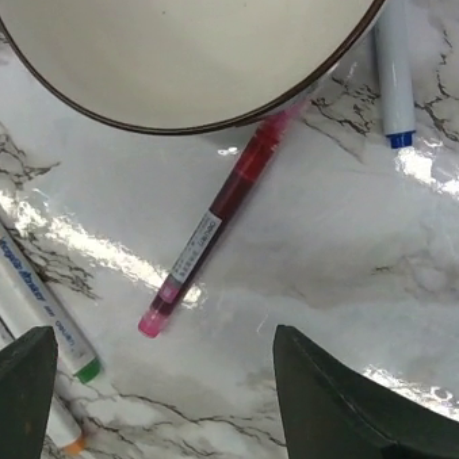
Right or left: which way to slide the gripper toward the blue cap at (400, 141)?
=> Right.
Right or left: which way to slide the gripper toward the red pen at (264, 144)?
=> Right.
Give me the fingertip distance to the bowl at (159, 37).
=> 11 cm.
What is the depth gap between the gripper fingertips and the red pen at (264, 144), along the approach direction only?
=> 7 cm.
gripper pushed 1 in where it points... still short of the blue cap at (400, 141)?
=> Yes.
